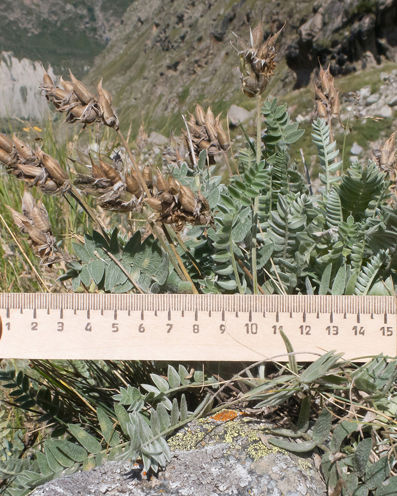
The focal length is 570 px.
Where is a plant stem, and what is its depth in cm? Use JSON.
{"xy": [257, 199], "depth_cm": 23.7}
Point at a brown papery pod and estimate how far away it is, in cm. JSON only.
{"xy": [81, 90], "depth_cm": 21.7}
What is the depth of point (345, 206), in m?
0.256
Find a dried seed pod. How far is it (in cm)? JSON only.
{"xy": [53, 167], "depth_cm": 22.5}
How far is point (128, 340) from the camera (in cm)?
22.6
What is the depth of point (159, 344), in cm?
22.5
